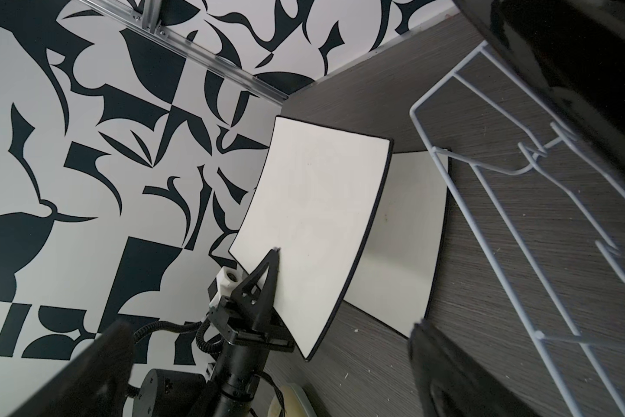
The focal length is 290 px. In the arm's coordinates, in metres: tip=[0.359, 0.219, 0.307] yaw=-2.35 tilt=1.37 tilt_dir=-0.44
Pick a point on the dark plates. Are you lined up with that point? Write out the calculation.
Dark plates: pixel (595, 63)
Spot straight below the gripper: (608, 392)
Error right in the image ≈ 0.105 m, after correcting for the viewing angle (in raw pixels, the point is left of the landing spot)
Error up in the image ≈ 0.080 m
Image right, in the arm's axes = (cos(yaw), sin(yaw)) = (cos(-2.35), sin(-2.35)) = (-0.703, -0.711)
Image up, in the arm's axes = (-sin(yaw), cos(yaw)) = (0.711, -0.703)
Move = error right · image right + error up · image up = 0.105 · (-0.703, -0.711) + 0.080 · (0.711, -0.703) = (-0.017, -0.131) m
Target = tip + move = (0.359, 0.219) + (-0.017, -0.131) = (0.342, 0.088) m
Length of the move = √((-0.017)² + (-0.131)²) = 0.132 m
Lined up (within 0.02 m)? 0.132 ≥ 0.02, so no
